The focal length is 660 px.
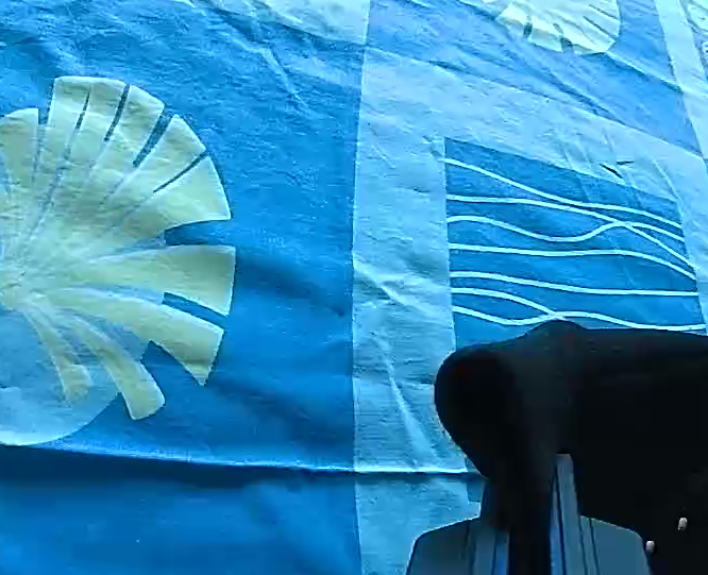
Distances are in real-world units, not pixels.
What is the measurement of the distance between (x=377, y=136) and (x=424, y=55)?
0.062 meters

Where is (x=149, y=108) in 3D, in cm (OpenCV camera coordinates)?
(-8.1, -6.7, 23.7)

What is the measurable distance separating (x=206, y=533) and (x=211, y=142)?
137 millimetres

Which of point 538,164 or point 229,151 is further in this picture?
point 538,164

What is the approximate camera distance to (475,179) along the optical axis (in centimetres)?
27.8

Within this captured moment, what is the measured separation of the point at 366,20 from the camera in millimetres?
297

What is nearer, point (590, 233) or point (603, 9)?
point (590, 233)

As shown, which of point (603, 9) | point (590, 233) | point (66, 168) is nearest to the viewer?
point (66, 168)

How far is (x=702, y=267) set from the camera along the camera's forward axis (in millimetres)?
311

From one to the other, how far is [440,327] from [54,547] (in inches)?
6.09

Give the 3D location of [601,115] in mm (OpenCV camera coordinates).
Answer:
(131, -96, 331)

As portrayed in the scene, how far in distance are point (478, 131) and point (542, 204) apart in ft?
0.148

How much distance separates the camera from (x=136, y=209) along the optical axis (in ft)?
0.715

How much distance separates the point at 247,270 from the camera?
0.733 feet

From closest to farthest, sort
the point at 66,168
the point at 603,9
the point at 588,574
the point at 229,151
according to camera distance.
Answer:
the point at 588,574
the point at 66,168
the point at 229,151
the point at 603,9

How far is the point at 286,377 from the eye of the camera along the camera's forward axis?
213 mm

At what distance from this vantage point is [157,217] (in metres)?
0.219

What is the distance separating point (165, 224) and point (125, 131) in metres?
0.042

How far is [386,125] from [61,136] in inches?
5.28

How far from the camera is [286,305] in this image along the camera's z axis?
0.224 metres

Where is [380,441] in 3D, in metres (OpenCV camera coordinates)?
(0.008, 0.051, 0.213)

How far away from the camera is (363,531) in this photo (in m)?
0.198

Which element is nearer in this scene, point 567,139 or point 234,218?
point 234,218
